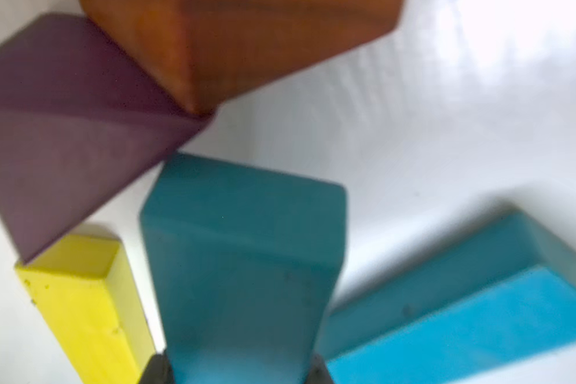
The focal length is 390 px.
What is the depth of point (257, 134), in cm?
8.7
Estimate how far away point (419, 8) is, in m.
0.065
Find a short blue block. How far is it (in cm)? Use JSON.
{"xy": [509, 295], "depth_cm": 8.4}
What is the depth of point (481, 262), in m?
0.088
